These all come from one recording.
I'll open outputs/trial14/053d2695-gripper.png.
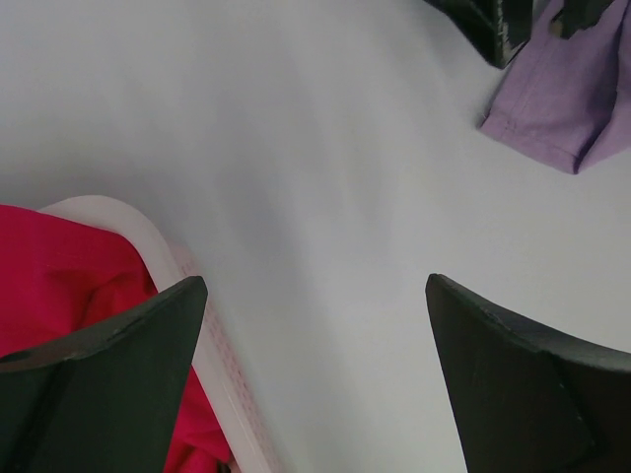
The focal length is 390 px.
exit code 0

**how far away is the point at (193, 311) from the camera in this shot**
Maybe 136mm.

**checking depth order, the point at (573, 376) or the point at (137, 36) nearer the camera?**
Looks like the point at (573, 376).

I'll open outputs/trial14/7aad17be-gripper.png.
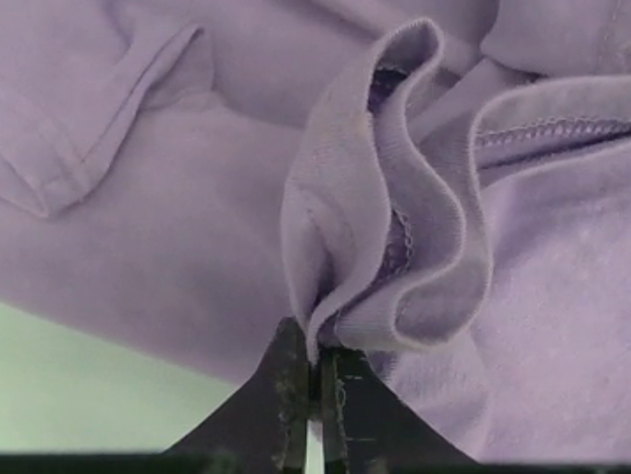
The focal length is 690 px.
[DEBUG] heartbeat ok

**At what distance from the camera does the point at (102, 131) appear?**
215mm from the camera.

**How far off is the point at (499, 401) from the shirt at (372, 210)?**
Close to 107mm.

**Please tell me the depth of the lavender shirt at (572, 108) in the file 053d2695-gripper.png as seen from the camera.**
Maybe 248mm.

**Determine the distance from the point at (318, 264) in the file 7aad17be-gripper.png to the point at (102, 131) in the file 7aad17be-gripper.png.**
It comes to 113mm.

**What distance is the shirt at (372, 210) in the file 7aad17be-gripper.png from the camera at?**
The shirt at (372, 210) in the file 7aad17be-gripper.png sits about 127mm away.

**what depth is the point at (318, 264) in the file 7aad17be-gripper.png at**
Estimated at 133mm.

